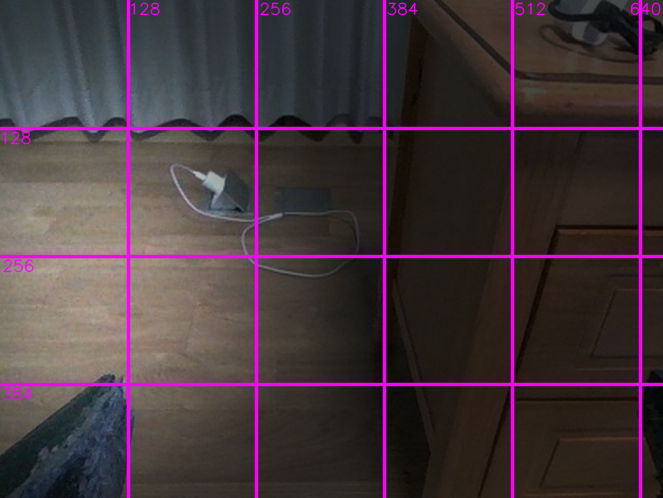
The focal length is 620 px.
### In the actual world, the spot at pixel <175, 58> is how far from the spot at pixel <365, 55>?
The distance separating the spot at pixel <175, 58> and the spot at pixel <365, 55> is roughly 46.0 cm.

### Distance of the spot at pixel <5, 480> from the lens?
The z-distance from the camera to the spot at pixel <5, 480> is 7.1 cm.

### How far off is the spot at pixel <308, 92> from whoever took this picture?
Measured from the camera, the spot at pixel <308, 92> is 158.7 cm away.

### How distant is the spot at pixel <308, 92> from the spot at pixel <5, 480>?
The actual distance between the spot at pixel <5, 480> and the spot at pixel <308, 92> is close to 157.3 cm.

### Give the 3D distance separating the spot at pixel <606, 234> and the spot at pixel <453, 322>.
In the real scene, the spot at pixel <606, 234> and the spot at pixel <453, 322> are separated by 16.8 cm, point to point.

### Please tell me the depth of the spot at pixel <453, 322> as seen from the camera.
The estimated depth of the spot at pixel <453, 322> from the camera is 53.2 cm.

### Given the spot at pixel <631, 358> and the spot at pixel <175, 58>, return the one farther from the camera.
Given the spot at pixel <631, 358> and the spot at pixel <175, 58>, the farther one from the lens is the spot at pixel <175, 58>.

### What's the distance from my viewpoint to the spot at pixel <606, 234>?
Along the camera's viewing axis, the spot at pixel <606, 234> is 39.8 cm out.

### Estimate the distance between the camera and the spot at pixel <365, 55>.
The photo places the spot at pixel <365, 55> at a depth of 153.0 cm.

